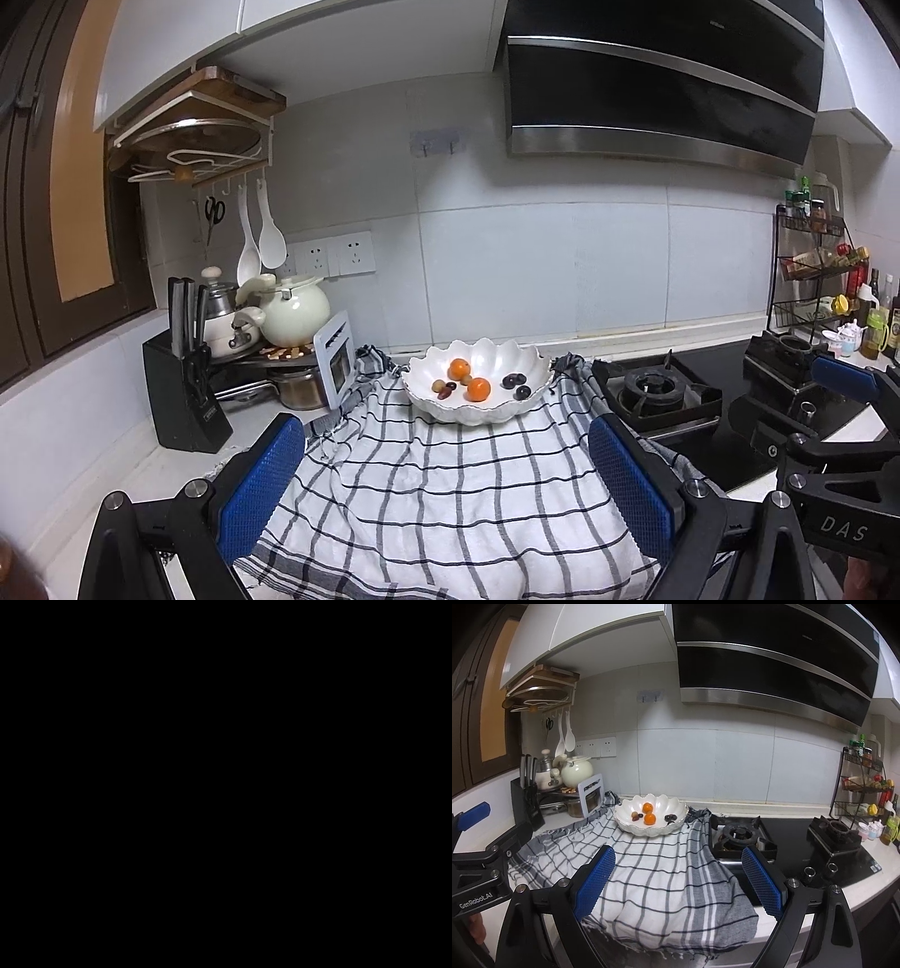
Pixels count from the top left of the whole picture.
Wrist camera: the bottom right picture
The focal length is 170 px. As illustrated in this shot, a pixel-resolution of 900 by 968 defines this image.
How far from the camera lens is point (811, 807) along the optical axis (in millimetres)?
678

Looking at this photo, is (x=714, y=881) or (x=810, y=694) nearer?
(x=714, y=881)

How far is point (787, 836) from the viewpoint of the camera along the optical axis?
0.545 meters

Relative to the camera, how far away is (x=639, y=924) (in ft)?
0.878

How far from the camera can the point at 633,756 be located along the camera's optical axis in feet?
2.401

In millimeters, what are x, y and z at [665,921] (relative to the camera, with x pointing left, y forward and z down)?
(28, 280, 250)

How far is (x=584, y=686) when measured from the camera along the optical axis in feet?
2.054

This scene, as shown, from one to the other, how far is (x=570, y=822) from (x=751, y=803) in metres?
0.810

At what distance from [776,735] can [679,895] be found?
0.688 m

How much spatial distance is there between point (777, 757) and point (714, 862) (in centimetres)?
53.5

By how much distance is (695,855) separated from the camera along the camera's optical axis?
473 mm

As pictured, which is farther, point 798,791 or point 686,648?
point 798,791

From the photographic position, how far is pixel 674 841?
0.553 metres

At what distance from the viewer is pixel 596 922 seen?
0.260 m

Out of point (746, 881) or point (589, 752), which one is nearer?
point (746, 881)

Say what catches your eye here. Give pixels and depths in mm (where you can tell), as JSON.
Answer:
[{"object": "gas hob", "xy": [741, 833], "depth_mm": 502}, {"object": "white scalloped bowl", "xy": [673, 828], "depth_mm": 553}, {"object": "spice rack", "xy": [863, 786]}, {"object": "checked cloth", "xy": [648, 879], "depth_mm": 397}]

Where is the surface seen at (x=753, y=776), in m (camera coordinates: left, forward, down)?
(-0.320, 0.696, -0.088)

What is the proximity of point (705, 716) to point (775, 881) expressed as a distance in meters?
0.673
